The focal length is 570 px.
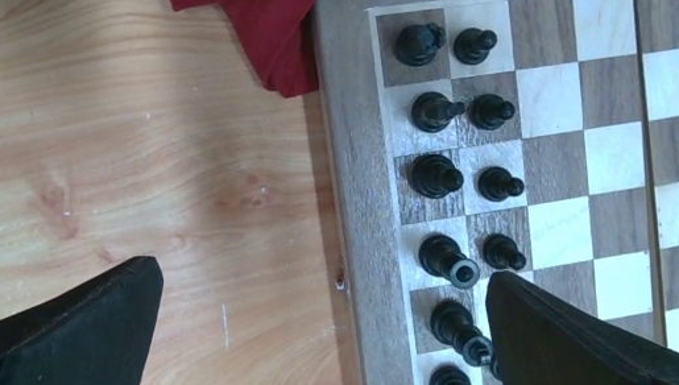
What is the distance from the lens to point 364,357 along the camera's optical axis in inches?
10.33

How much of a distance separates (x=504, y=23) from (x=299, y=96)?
98 millimetres

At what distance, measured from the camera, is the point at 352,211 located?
0.254 meters

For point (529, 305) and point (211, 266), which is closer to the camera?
point (529, 305)

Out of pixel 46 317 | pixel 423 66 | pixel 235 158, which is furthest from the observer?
pixel 235 158

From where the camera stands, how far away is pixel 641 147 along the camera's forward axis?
0.878 feet

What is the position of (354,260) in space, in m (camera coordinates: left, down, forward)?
(-0.006, 0.031, 0.257)

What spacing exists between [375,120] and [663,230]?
0.488 feet

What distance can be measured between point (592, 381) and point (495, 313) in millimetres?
51

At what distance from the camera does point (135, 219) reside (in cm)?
26.8

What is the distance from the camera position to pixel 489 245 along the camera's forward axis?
26.0 centimetres

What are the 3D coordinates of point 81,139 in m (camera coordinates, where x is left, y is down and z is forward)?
(0.120, -0.025, 0.261)

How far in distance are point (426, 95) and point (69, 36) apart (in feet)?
0.536

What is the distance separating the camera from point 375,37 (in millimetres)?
247

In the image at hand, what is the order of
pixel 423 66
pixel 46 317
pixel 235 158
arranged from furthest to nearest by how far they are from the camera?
pixel 235 158, pixel 423 66, pixel 46 317

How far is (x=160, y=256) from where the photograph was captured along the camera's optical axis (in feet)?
0.888

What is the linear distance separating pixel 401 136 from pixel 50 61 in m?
0.163

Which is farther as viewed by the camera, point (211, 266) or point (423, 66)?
point (211, 266)

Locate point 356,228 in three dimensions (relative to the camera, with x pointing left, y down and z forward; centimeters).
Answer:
(-0.7, 1.6, 25.5)

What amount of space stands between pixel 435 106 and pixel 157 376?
0.606ft

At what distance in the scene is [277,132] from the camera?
10.73 inches

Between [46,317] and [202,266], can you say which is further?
[202,266]

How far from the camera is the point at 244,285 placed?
27.7cm
